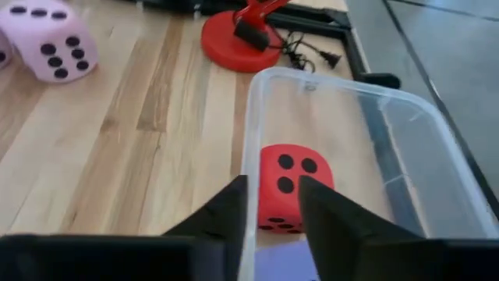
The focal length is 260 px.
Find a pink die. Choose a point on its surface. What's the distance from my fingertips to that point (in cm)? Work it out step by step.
Where the fingertips would meet: at (274, 184), depth ≈ 10.9 cm
Pink die: at (44, 28), depth ≈ 30.2 cm
Ahead = object depth − fingertip depth = 30.2 − 10.9 = 19.3 cm
Right of the fingertips ≈ -25.7 cm
Down from the fingertips ≈ -15.3 cm
Straight-line distance = √(ahead² + right² + down²) = √(19.3² + (-25.7)² + (-15.3)²) = 35.6 cm
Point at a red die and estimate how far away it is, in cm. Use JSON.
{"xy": [290, 161], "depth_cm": 25.9}
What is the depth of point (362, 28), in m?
2.280
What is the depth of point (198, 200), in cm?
30.7
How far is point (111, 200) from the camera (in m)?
0.287
